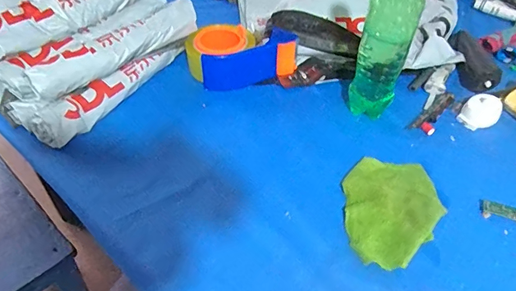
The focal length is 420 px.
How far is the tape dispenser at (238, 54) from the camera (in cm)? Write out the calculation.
Endpoints: (187, 57), (295, 57)
Physical span ≈ 16.6 cm
Span in pixels = 295 - 187 = 108 px
Depth = focal length * physical span / span in pixels = 420 * 16.6 / 108 = 64.6 cm
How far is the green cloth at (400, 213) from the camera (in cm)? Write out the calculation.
Endpoints: (390, 162), (390, 270)
Physical span ≈ 12.2 cm
Span in pixels = 270 - 162 = 108 px
Depth = focal length * physical span / span in pixels = 420 * 12.2 / 108 = 47.4 cm
